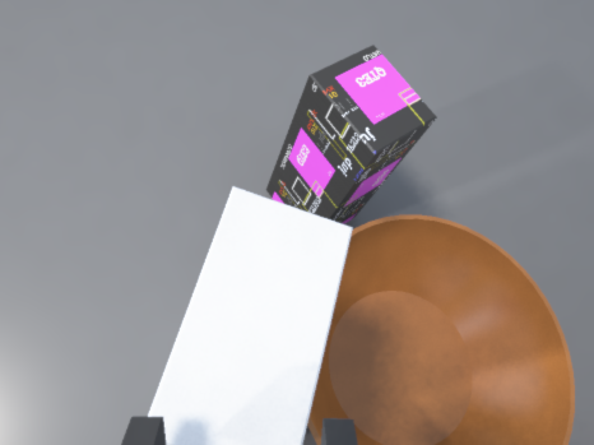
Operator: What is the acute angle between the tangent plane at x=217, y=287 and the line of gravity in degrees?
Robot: 90
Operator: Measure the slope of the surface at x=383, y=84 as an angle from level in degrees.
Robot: 0
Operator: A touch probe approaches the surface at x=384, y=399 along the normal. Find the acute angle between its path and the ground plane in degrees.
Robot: 90
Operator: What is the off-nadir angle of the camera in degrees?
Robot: 27
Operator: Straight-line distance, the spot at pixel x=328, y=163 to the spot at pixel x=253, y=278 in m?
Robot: 0.12
